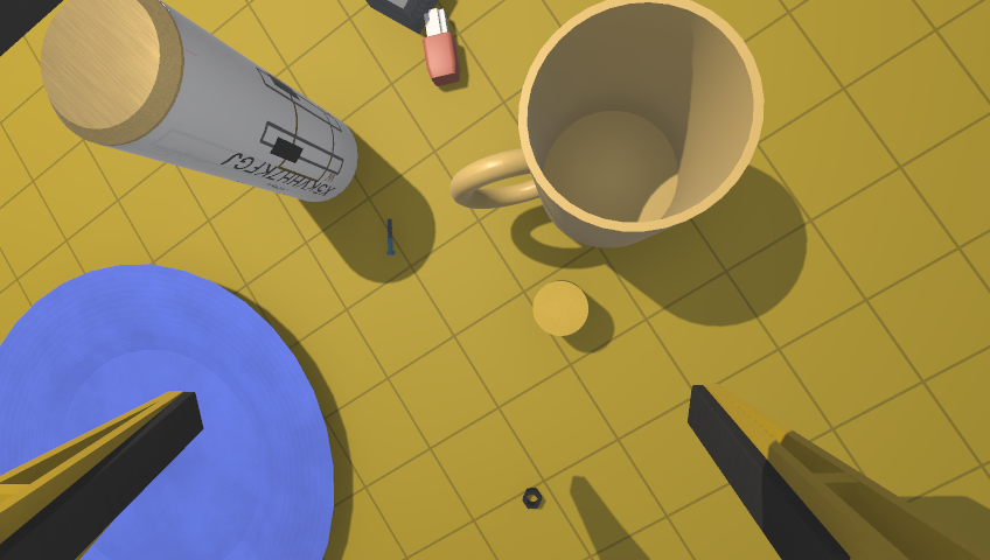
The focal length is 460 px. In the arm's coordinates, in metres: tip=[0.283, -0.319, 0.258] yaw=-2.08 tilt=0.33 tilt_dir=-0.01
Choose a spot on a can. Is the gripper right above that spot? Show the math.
Can: at (188, 100)
Spot straight below the gripper: (524, 319)
Offset right in the picture ≈ -0.099 m
Offset up in the picture ≈ 0.085 m
Picture right, in the arm's axes = (cos(yaw), sin(yaw)) = (cos(-2.08), sin(-2.08)) = (-0.487, -0.873)
Picture up, in the arm's axes = (-sin(yaw), cos(yaw)) = (0.873, -0.487)
Move = offset right × picture right + offset up × picture up = -0.099 × (-0.487, -0.873) + 0.085 × (0.873, -0.487) = (0.122, 0.045) m
New position = tip + move = (0.283, -0.319) + (0.122, 0.045) = (0.405, -0.274) m
Distance to move = √(0.122² + 0.045²) = 0.130 m
Lined up (within 0.02 m)? 0.130 ≥ 0.02, so no
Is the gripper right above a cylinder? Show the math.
Cylinder: at (560, 308)
Spot straight below the gripper: (524, 319)
Offset right in the picture ≈ 0.022 m
Offset up in the picture ≈ 0.009 m
Picture right, in the arm's axes = (cos(yaw), sin(yaw)) = (cos(-2.08), sin(-2.08)) = (-0.487, -0.873)
Picture up, in the arm's axes = (-sin(yaw), cos(yaw)) = (0.873, -0.487)
Move = offset right × picture right + offset up × picture up = 0.022 × (-0.487, -0.873) + 0.009 × (0.873, -0.487) = (-0.003, -0.024) m
New position = tip + move = (0.283, -0.319) + (-0.003, -0.024) = (0.280, -0.343) m
Distance to move = √((-0.003)² + (-0.024)²) = 0.024 m
Lined up (within 0.02 m)? 0.024 ≥ 0.02, so no
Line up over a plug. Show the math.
Plug: at (440, 49)
Spot straight below the gripper: (524, 319)
Offset right in the picture ≈ -0.043 m
Offset up in the picture ≈ 0.150 m
Picture right, in the arm's axes = (cos(yaw), sin(yaw)) = (cos(-2.08), sin(-2.08)) = (-0.487, -0.873)
Picture up, in the arm's axes = (-sin(yaw), cos(yaw)) = (0.873, -0.487)
Move = offset right × picture right + offset up × picture up = -0.043 × (-0.487, -0.873) + 0.150 × (0.873, -0.487) = (0.152, -0.036) m
New position = tip + move = (0.283, -0.319) + (0.152, -0.036) = (0.435, -0.355) m
Distance to move = √(0.152² + (-0.036)²) = 0.156 m
Already lined up (within 0.02 m)? 0.156 ≥ 0.02, so no
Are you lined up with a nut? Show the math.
Nut: at (530, 503)
Spot straight below the gripper: (524, 319)
Offset right in the picture ≈ 0.003 m
Offset up in the picture ≈ -0.104 m
Picture right, in the arm's axes = (cos(yaw), sin(yaw)) = (cos(-2.08), sin(-2.08)) = (-0.487, -0.873)
Picture up, in the arm's axes = (-sin(yaw), cos(yaw)) = (0.873, -0.487)
Move = offset right × picture right + offset up × picture up = 0.003 × (-0.487, -0.873) + (-0.104) × (0.873, -0.487) = (-0.092, 0.048) m
New position = tip + move = (0.283, -0.319) + (-0.092, 0.048) = (0.191, -0.271) m
Distance to move = √((-0.092)² + 0.048²) = 0.104 m
Lined up (within 0.02 m)? 0.104 ≥ 0.02, so no
